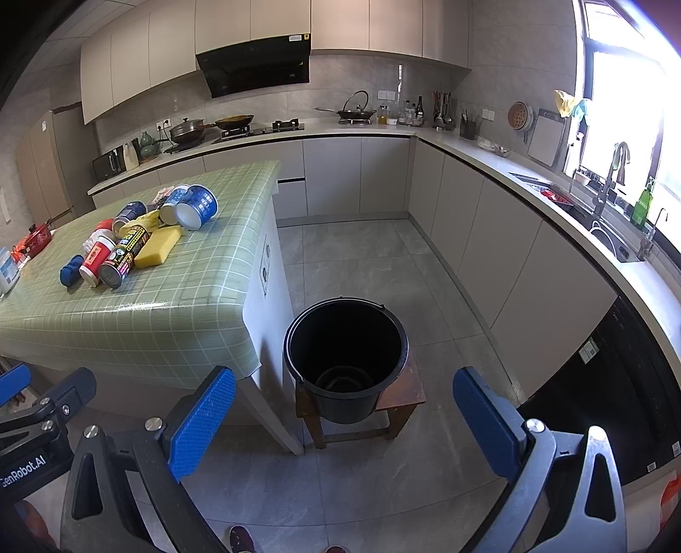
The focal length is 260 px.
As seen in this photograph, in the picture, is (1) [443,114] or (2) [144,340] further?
(1) [443,114]

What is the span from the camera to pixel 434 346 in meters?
1.229

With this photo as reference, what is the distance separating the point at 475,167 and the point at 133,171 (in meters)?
2.473

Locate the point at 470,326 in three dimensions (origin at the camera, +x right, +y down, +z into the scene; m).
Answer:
(0.711, 0.184, 1.305)

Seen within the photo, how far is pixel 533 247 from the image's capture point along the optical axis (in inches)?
32.09

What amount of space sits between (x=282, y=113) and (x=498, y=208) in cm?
189.4

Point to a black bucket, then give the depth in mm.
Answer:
(345,357), 662 mm

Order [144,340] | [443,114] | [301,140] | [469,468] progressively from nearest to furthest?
[144,340]
[469,468]
[301,140]
[443,114]

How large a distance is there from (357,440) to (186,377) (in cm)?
79.0

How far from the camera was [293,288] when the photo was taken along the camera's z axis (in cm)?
154.8

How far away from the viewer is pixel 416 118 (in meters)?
1.836

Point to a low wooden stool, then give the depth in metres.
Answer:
(409, 396), 0.626 metres

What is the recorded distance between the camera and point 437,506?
675 mm

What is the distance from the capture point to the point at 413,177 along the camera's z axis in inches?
72.09

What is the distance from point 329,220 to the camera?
2092mm

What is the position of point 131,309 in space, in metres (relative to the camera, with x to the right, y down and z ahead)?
(-0.293, 0.023, 0.278)

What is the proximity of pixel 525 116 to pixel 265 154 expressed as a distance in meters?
1.785

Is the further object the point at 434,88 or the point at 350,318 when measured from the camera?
the point at 434,88

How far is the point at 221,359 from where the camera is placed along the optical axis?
321 mm
